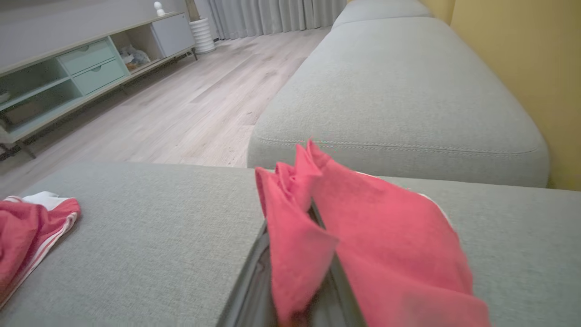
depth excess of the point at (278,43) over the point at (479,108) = 2.19 meters.
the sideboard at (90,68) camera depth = 1.60 meters.
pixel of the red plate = Not visible.
